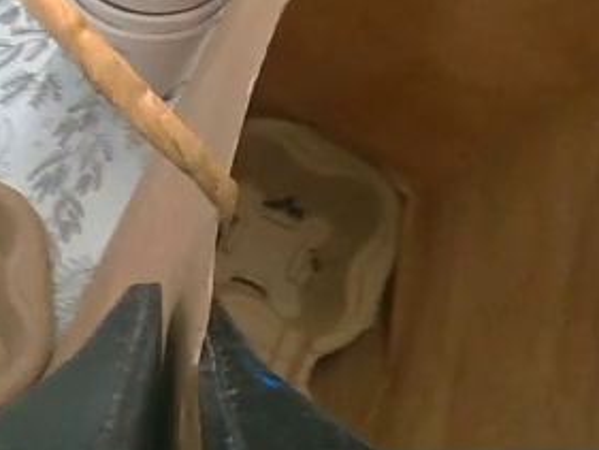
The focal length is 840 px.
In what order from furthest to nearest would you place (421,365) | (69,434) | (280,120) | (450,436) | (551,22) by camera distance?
1. (280,120)
2. (421,365)
3. (450,436)
4. (551,22)
5. (69,434)

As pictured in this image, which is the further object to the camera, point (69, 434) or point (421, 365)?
point (421, 365)

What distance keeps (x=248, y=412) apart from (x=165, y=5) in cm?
26.3

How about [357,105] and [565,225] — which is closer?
[565,225]

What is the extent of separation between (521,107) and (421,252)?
8.6 centimetres

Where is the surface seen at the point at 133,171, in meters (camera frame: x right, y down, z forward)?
(-0.090, -0.029, 0.443)

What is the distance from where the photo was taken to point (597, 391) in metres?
0.253

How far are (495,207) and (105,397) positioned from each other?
0.262 meters

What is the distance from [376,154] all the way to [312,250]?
0.055 meters

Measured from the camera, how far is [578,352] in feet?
0.872

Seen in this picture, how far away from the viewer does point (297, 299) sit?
1.325 feet

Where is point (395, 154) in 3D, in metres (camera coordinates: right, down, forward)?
(0.043, -0.032, 0.394)

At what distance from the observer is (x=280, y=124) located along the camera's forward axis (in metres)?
0.407

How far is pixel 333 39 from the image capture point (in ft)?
1.097

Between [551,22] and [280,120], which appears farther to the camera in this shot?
[280,120]

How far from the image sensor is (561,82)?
0.301 metres

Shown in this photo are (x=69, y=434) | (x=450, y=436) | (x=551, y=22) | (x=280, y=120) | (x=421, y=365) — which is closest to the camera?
(x=69, y=434)

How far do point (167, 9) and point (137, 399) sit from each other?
0.851 ft

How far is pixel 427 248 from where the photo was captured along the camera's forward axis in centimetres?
37.7

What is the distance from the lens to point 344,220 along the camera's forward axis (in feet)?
1.350

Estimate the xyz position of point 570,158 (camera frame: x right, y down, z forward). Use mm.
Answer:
(91, -23, 298)

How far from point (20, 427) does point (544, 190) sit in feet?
0.832

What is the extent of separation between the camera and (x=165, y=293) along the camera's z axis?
139mm
